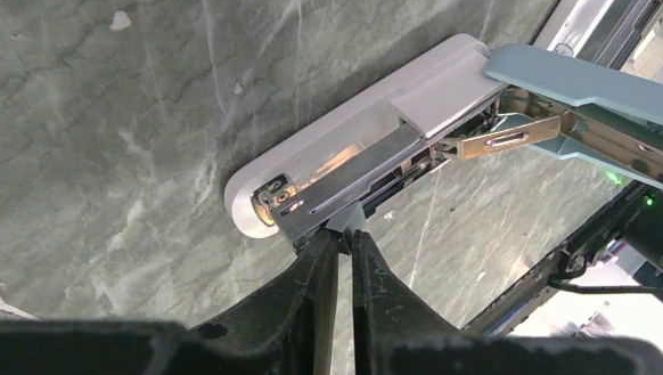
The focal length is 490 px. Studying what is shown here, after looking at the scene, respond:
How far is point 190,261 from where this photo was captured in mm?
170

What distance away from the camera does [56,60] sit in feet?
0.350

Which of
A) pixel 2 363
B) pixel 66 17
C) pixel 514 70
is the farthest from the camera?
pixel 514 70

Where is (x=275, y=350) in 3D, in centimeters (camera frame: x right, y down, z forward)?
(-0.7, 2.1, 6.3)

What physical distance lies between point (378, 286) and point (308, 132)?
7.4 cm

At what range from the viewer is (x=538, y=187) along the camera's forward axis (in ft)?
1.023

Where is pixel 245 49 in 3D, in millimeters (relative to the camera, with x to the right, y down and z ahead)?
(-22, -36, 130)

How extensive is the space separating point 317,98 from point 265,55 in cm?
2.6

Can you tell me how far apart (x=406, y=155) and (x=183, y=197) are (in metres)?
0.068

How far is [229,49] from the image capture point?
128 millimetres

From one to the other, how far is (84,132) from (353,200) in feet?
0.241

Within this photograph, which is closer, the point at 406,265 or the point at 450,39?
the point at 450,39

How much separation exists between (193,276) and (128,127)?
2.65 inches

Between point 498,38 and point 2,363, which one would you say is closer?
point 2,363

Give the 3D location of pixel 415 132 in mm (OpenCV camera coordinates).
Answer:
(27, -17, 153)

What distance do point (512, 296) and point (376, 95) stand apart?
1.112 ft

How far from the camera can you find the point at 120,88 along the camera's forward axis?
0.118m

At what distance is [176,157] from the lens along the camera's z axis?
0.457ft

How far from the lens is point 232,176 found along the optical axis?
0.155 metres

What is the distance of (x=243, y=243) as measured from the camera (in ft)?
0.587

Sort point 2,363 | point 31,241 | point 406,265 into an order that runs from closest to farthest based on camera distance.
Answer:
point 2,363
point 31,241
point 406,265

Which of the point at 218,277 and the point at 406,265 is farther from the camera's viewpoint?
the point at 406,265

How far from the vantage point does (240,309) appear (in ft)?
0.291
